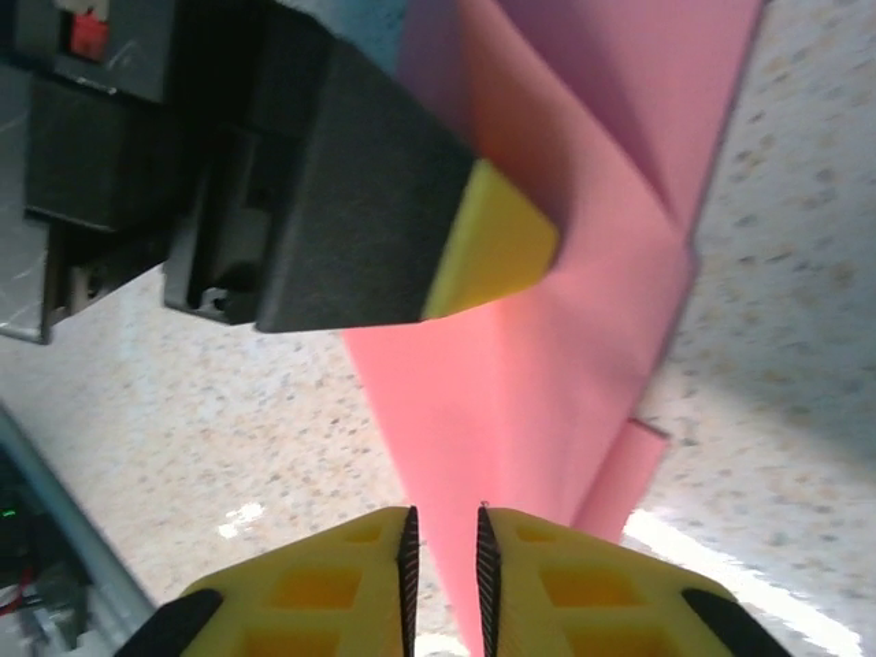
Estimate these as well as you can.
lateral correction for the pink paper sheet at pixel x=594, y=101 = right
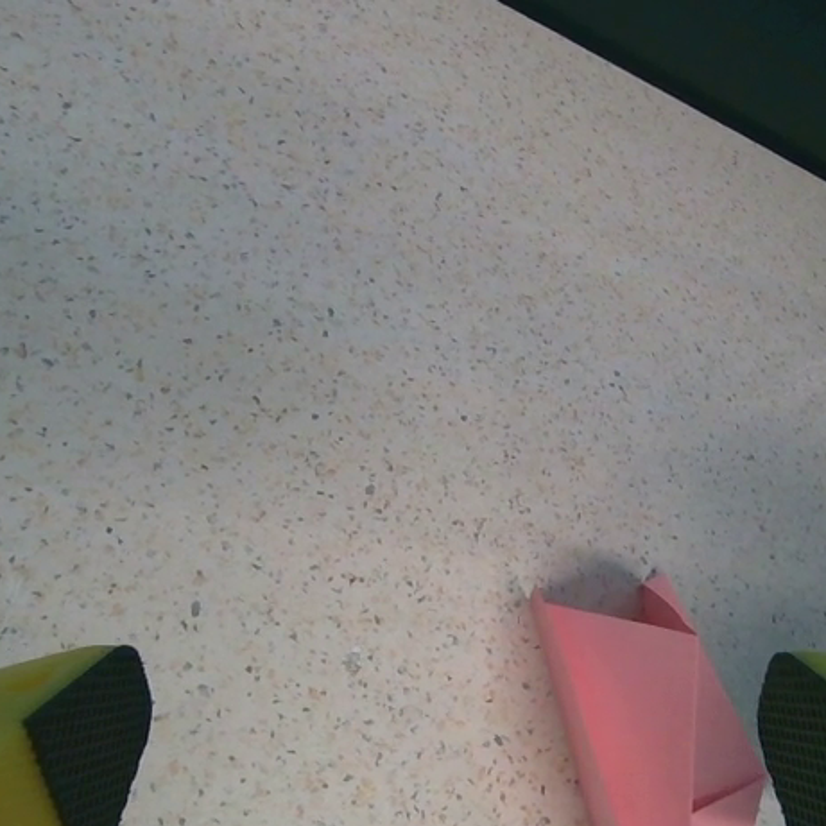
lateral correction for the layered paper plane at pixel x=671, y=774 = right
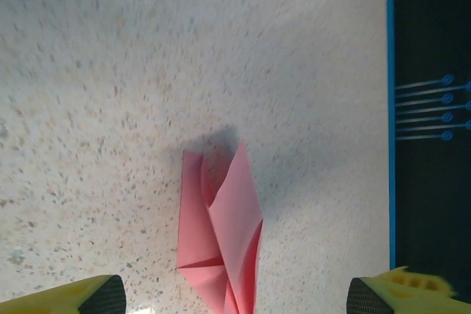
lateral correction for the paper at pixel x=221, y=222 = left
